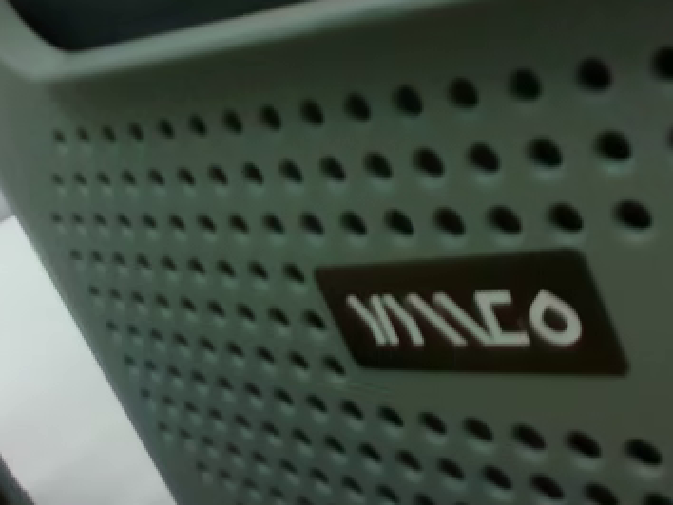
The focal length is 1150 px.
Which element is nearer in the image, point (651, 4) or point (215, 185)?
point (651, 4)

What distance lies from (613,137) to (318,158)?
0.05 meters

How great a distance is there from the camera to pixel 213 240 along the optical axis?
230 mm

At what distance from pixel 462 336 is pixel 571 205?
0.04 m

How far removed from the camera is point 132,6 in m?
0.24

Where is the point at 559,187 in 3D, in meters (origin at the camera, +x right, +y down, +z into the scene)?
(0.032, -0.009, 0.166)

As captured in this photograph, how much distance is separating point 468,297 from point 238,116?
0.05 meters

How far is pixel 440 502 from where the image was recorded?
23.1 cm

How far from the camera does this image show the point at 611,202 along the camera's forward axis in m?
0.16

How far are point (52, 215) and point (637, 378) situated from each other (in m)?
0.15

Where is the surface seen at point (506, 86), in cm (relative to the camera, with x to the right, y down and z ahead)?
(2.4, -2.3, 16.1)

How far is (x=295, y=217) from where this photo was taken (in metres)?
0.21

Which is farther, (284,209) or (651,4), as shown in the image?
(284,209)

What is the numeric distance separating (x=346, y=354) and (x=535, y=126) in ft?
0.25

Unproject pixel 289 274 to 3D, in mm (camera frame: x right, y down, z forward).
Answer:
(-9, 4, 222)

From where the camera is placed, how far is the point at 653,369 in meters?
0.17

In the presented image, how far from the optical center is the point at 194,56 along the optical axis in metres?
0.19

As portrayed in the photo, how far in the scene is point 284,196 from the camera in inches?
8.06

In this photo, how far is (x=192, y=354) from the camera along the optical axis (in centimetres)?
26.3

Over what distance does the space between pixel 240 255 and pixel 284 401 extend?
4.0 centimetres
